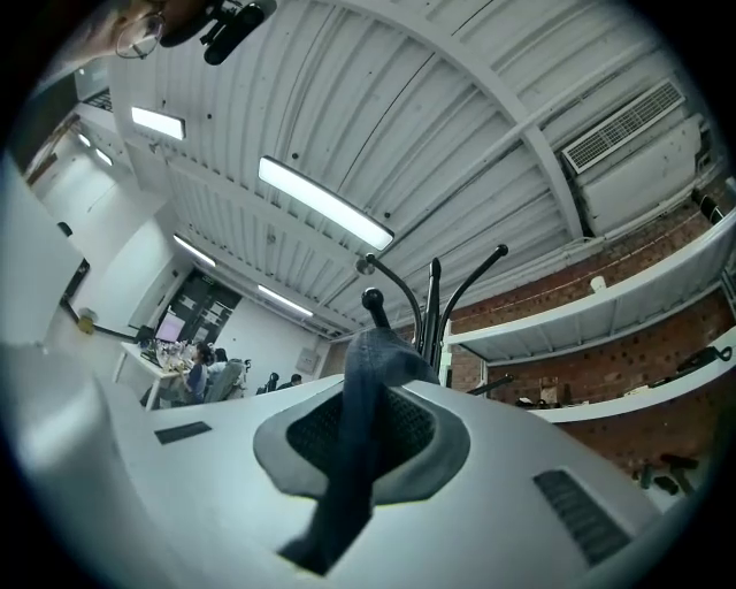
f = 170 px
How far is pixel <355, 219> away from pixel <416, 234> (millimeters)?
~710 mm

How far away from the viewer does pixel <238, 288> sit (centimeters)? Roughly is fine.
~414 cm

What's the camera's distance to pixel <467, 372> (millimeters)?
~1379 mm

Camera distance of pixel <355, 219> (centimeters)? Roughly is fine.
~125 cm

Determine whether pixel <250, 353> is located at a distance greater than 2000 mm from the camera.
Yes

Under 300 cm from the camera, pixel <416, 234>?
Yes

